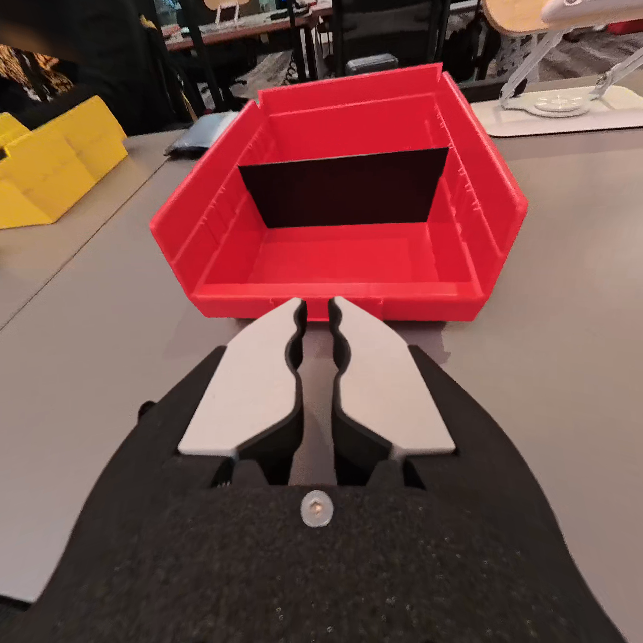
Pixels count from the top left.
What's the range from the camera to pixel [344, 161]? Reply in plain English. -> Maybe 24.7 cm.
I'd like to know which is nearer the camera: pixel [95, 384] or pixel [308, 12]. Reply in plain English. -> The nearer one is pixel [95, 384].
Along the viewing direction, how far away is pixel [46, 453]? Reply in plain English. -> Somewhere near 19.6 cm.
